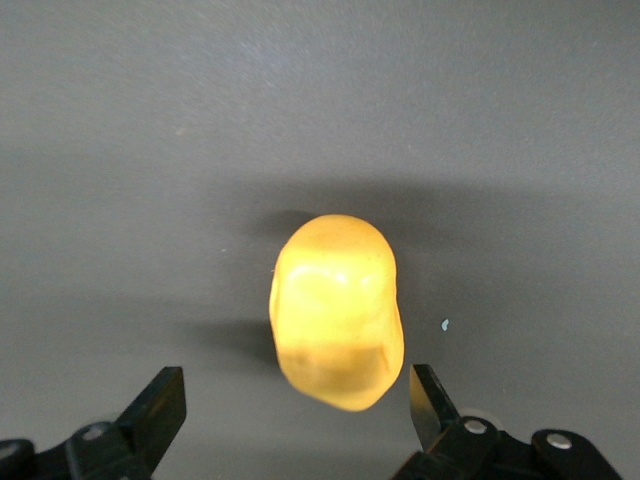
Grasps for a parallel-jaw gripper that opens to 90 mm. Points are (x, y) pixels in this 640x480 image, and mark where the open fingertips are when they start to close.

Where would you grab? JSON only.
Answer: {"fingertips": [[253, 315], [415, 291]]}

